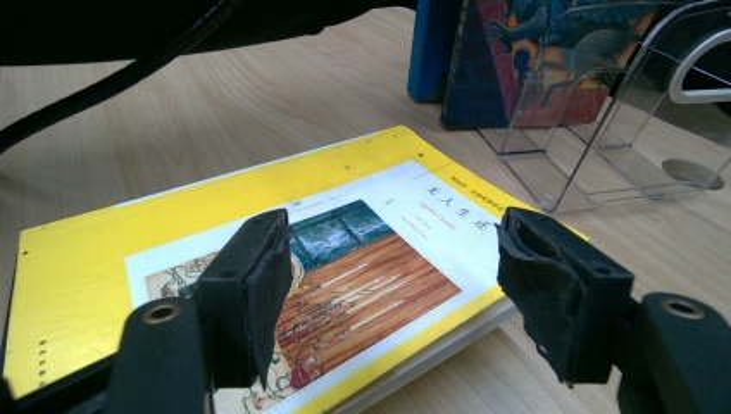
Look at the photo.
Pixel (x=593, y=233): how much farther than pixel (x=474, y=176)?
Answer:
2.1 inches
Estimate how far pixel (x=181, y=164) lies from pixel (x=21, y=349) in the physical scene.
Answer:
8.3 inches
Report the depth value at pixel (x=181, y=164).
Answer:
12.0 inches
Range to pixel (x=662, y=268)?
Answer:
9.9 inches
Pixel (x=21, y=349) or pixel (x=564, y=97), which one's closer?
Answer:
pixel (x=21, y=349)
